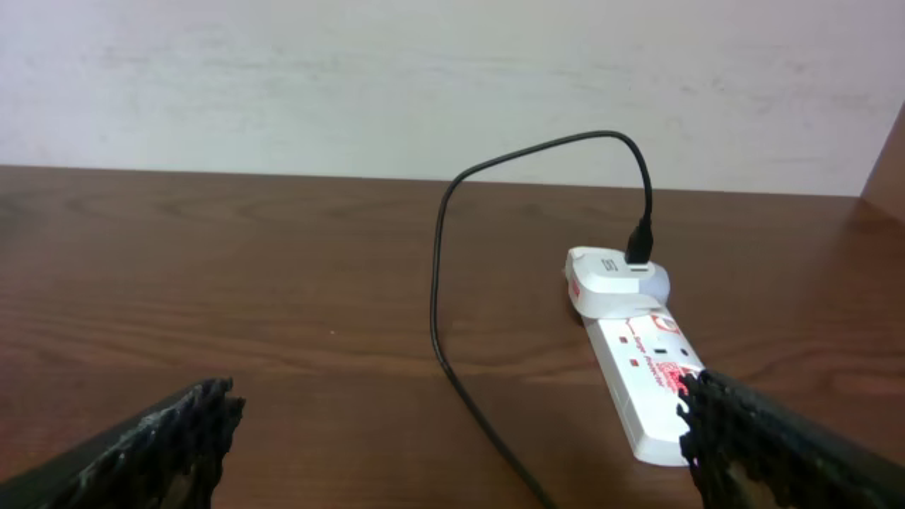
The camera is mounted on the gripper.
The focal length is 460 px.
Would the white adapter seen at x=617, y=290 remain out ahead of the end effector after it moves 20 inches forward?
no

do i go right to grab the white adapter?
yes

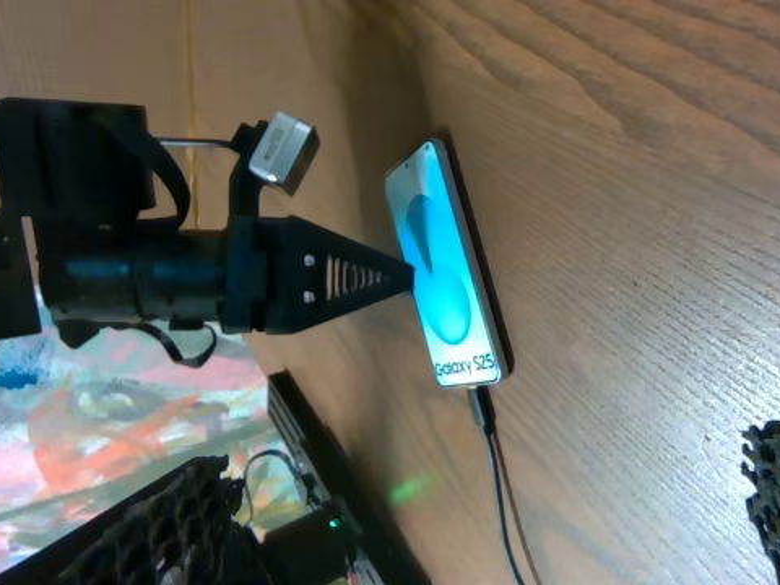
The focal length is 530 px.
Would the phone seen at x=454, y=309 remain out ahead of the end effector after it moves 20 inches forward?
no

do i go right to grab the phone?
no

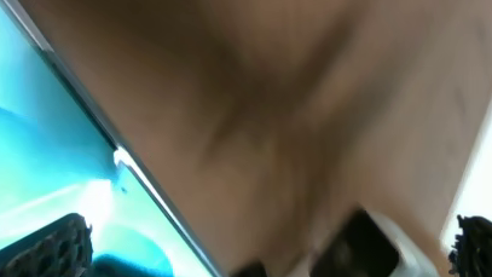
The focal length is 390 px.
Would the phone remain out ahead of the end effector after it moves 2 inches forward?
no

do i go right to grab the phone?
no

